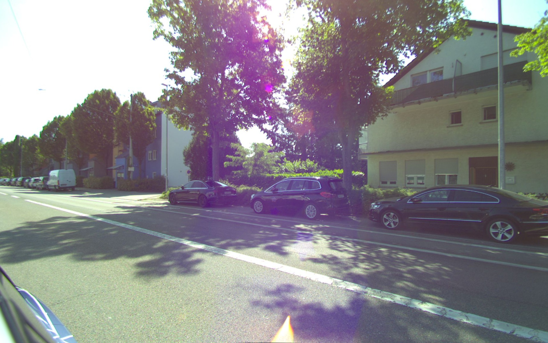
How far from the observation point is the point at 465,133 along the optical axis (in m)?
16.1

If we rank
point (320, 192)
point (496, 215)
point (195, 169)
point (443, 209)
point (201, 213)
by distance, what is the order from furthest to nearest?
point (195, 169) > point (201, 213) > point (320, 192) > point (443, 209) > point (496, 215)

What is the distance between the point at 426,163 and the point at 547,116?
227 inches

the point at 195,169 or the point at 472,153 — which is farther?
the point at 195,169

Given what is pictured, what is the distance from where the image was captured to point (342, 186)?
11.3 m

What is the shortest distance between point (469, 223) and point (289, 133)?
29720mm

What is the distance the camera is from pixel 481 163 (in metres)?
15.5

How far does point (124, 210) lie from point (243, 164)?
447 inches

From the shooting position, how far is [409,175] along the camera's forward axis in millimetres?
18527

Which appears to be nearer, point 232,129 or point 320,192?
point 320,192

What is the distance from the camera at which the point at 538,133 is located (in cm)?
1384

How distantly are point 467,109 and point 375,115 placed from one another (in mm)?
7328

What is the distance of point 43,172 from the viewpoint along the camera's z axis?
61.1 m

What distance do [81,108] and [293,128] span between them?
93.3 feet

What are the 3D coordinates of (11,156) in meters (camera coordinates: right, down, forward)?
(-64.17, -3.42, 70.67)

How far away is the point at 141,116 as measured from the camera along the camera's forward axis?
31491 millimetres

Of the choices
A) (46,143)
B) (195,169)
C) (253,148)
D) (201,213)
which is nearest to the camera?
(201,213)

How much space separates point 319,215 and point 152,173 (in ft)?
99.8

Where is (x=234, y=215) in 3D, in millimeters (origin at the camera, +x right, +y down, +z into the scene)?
(-1539, 1873, 12321)

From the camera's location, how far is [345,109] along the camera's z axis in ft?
40.2

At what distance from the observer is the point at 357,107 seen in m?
12.2

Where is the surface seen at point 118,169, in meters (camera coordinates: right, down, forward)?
(-19.45, -0.10, 36.66)

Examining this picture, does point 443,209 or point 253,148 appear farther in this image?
point 253,148
